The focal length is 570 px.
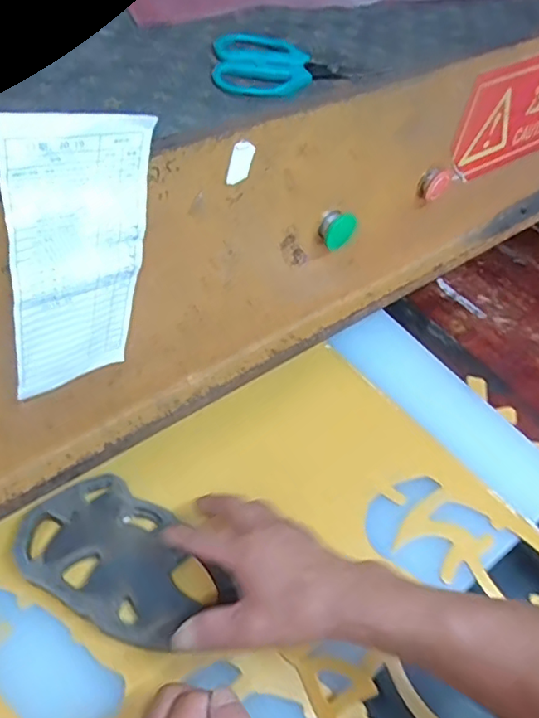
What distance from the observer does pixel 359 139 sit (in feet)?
1.65

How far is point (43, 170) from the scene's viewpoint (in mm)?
331

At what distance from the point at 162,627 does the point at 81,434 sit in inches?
7.18

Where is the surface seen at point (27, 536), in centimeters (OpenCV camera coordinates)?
(-21.4, 15.8, 50.6)

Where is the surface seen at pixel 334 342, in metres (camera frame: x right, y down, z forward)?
(0.090, -0.022, 0.792)

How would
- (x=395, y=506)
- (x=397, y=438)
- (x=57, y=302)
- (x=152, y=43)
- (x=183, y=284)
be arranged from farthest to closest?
(x=397, y=438)
(x=395, y=506)
(x=152, y=43)
(x=183, y=284)
(x=57, y=302)

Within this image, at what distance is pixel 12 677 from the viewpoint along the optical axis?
45.6 cm

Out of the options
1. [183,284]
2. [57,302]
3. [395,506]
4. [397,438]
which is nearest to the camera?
[57,302]

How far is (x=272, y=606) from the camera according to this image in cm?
39.9

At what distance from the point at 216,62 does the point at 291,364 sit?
0.35 meters

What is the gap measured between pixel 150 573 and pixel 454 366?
1.500 ft

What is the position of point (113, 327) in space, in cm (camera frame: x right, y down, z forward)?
(-12.3, -2.4, 44.9)

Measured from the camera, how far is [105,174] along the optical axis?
360 mm

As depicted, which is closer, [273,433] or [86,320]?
[86,320]

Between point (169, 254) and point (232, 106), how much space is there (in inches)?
5.39

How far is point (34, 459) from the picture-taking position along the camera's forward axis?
50.2cm

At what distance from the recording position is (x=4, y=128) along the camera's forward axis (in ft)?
0.99

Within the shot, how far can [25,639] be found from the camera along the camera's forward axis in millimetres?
474

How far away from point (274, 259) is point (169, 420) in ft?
0.61

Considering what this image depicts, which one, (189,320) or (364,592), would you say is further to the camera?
(189,320)

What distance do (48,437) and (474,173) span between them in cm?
55.8

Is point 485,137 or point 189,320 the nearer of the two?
point 189,320

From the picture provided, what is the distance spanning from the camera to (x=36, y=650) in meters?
0.47
